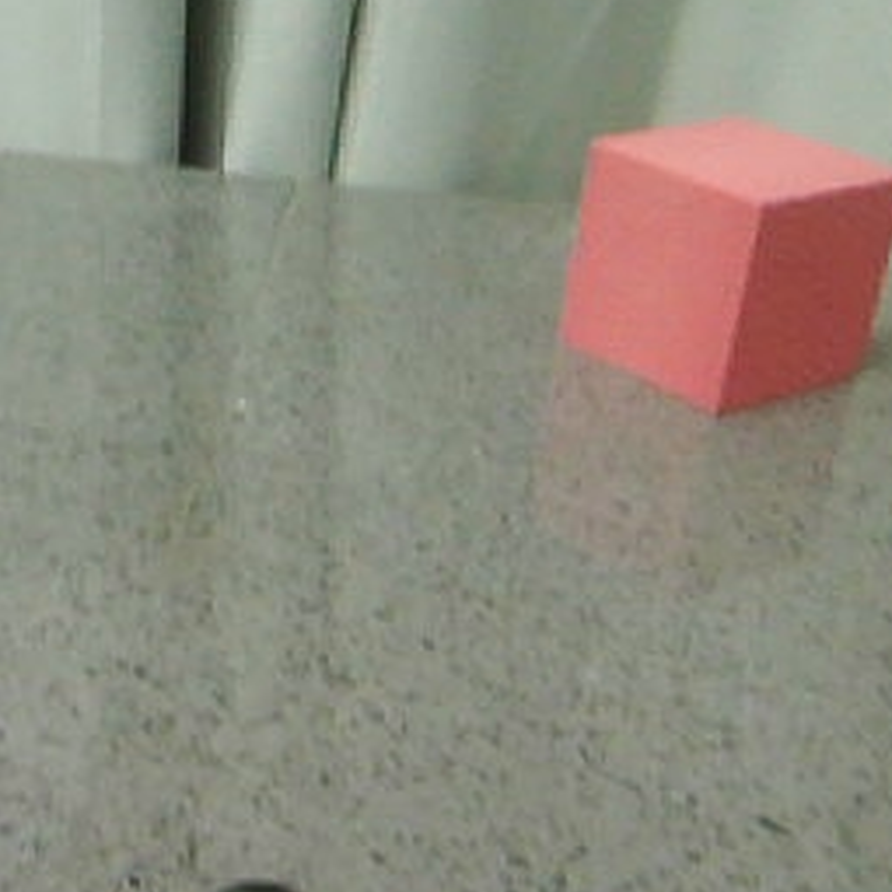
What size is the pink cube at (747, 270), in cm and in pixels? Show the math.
Actual size ≈ 8.3 cm
Edge pixels: (582, 230), (875, 301)
Apparent size = sqrt((875 - 582)^2 + (301 - 230)^2) = 301 px
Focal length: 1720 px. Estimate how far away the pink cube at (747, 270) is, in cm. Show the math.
Distance = focal length * actual size / apparent size = 1720 * 8.3 / 301 = 47.4 cm
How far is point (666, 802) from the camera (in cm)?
31.9
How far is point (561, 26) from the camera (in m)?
0.615
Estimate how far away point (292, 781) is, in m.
0.318
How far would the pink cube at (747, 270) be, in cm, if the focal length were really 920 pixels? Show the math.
Distance = focal length * actual size / apparent size = 920 * 8.3 / 301 = 25.4 cm
